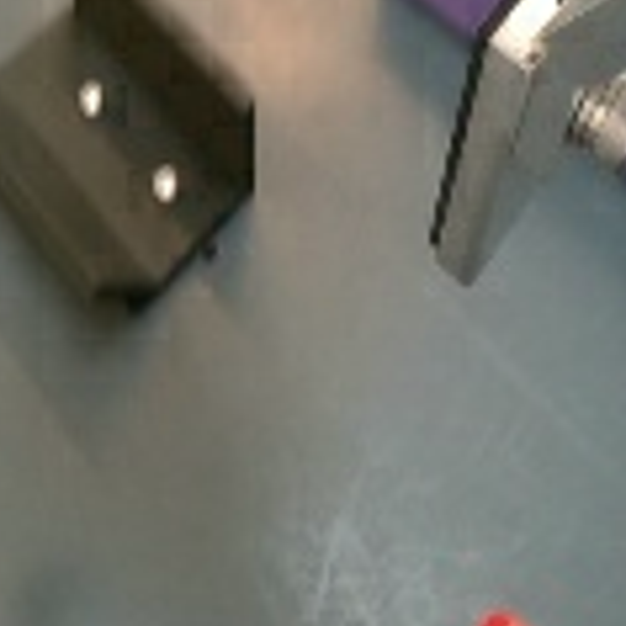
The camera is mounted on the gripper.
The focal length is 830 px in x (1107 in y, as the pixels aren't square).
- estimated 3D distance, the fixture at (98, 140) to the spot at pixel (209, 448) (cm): 11.8
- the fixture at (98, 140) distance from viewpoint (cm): 35.9
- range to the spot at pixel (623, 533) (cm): 31.9
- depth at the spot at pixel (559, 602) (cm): 30.8
